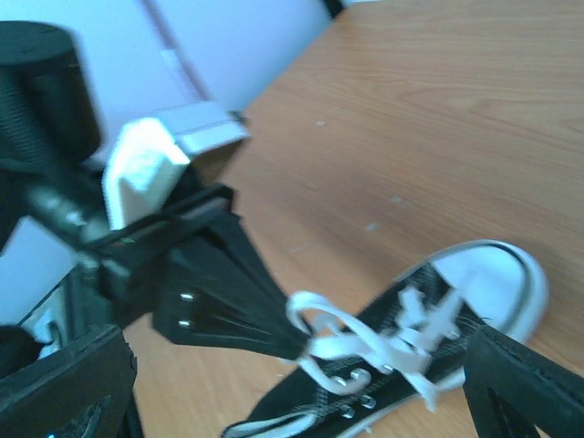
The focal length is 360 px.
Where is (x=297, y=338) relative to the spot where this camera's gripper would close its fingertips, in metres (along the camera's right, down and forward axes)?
(0.002, 0.024, 0.078)

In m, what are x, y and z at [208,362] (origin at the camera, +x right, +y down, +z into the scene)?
(-0.090, 0.155, 0.382)

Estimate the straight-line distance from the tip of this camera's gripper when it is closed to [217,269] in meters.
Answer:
0.086

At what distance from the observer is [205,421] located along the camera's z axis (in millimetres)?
343

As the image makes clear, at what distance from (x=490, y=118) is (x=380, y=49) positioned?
261 mm

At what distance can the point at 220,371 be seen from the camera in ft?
1.204

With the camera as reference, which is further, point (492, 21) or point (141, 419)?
point (492, 21)

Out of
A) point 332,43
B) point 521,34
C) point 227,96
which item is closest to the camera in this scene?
point 521,34

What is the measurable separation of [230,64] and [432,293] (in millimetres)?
615

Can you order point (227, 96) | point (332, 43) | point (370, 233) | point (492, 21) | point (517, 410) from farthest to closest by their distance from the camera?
point (227, 96), point (332, 43), point (492, 21), point (370, 233), point (517, 410)

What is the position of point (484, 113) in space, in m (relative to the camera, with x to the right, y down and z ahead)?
(0.206, -0.112, 0.380)

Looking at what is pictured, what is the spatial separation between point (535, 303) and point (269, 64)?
2.202ft

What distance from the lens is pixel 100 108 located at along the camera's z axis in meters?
0.622

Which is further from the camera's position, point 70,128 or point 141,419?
point 141,419

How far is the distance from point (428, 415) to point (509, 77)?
0.358 m

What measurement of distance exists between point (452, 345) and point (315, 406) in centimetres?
10.2

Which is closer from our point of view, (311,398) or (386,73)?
(311,398)

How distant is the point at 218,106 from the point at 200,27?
0.593 metres

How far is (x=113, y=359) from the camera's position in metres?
0.084

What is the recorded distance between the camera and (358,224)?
38.3 centimetres

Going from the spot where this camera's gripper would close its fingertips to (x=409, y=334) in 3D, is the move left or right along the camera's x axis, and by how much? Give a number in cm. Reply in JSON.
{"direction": "right", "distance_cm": 7.7}

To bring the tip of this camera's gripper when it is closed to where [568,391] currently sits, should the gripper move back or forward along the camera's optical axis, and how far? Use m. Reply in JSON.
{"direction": "back", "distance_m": 0.036}

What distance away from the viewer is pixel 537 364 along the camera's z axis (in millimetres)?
68

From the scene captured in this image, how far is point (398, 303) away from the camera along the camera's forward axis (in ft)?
0.898

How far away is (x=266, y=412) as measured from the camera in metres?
0.271

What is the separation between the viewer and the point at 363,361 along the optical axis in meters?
0.235

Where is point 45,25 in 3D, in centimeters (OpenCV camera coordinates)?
(-13.3, -10.4, 19.0)
